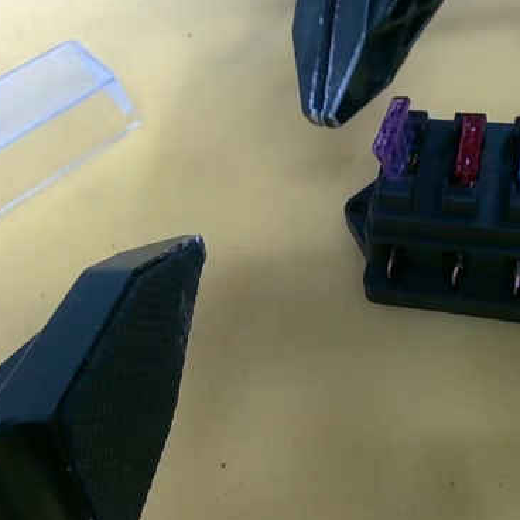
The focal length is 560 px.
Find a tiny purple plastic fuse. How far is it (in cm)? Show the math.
Location: (392, 146)
Endpoints: (387, 176), (398, 98)
Apparent span = √((398 − 387)² + (176 − 98)²) = 79 px
Actual span ≈ 1.9 cm
Depth = focal length × actual span / apparent span = 560 × 1.9 / 79 = 13.5 cm
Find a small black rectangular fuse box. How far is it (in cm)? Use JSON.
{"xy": [483, 245], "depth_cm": 12.9}
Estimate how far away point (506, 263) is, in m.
0.133
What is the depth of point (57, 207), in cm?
17.9
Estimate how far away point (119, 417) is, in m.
0.068
